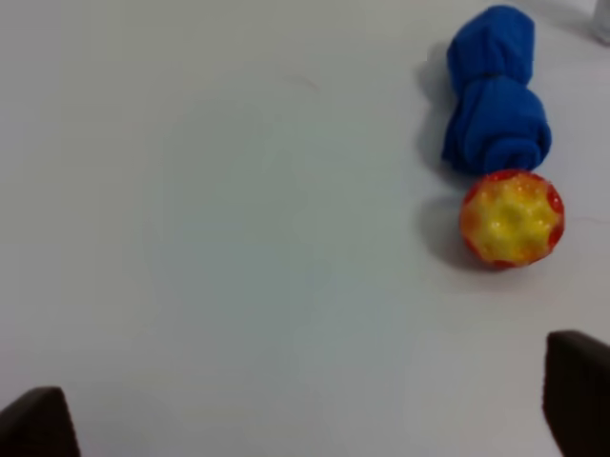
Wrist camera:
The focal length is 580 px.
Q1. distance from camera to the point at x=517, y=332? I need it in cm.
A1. Approximately 40.0 centimetres.

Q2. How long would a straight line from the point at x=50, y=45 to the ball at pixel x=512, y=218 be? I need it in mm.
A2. approx 461 millimetres

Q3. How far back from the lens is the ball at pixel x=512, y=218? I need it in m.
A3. It's about 0.384 metres away.

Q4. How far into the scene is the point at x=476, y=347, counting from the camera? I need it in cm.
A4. It's roughly 39.4 centimetres from the lens.

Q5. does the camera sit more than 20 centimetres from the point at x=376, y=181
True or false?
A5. true

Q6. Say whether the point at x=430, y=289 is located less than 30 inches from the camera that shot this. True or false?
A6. true

